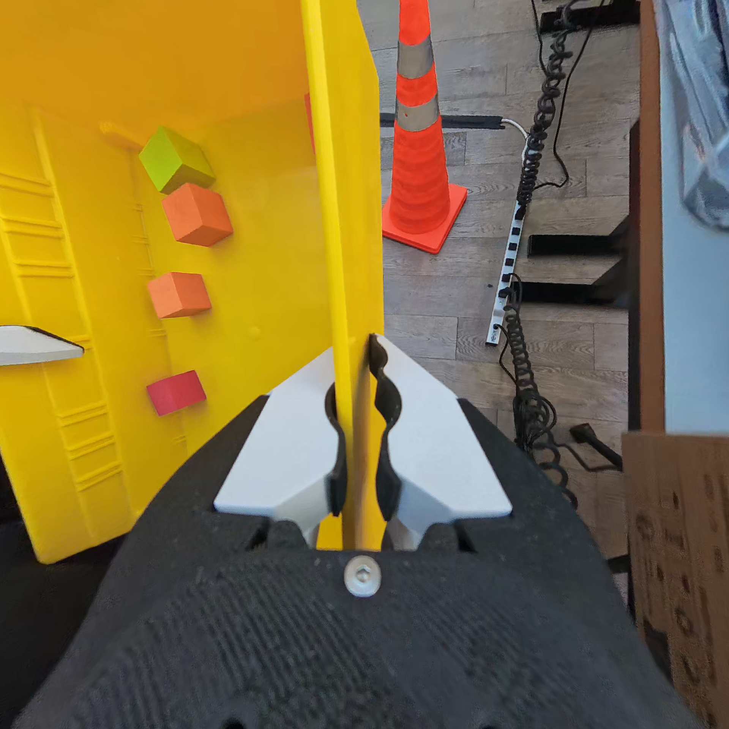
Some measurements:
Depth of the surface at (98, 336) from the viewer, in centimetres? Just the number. 20.8
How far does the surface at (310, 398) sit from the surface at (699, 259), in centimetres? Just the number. 39.8
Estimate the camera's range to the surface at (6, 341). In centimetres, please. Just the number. 16.2
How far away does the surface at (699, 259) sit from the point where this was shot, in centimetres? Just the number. 28.7
